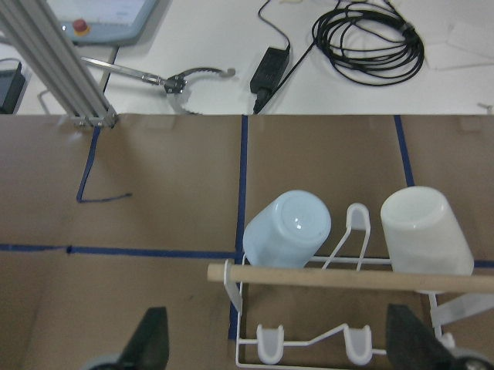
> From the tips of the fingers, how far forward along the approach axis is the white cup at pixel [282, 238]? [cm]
15.5 centimeters.
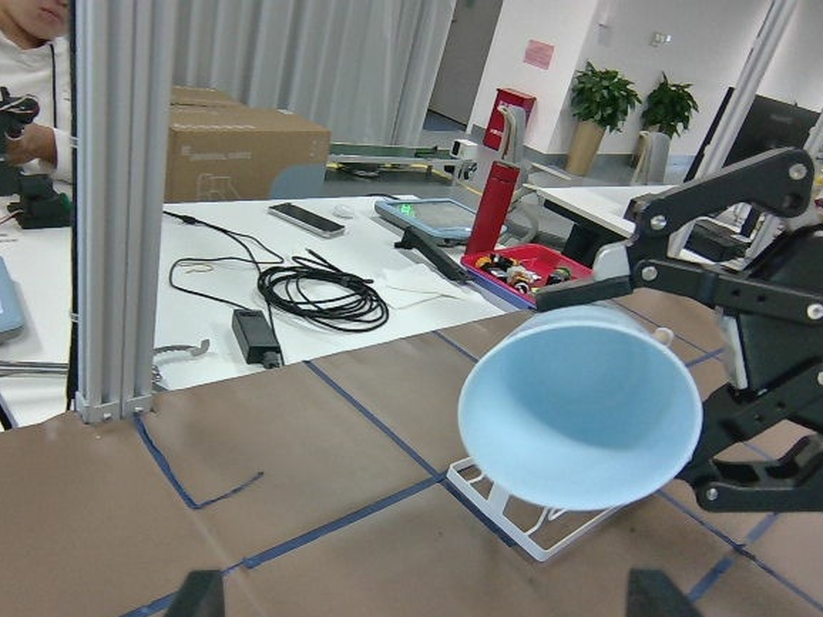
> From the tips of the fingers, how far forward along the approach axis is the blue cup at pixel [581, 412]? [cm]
16.0 centimeters.
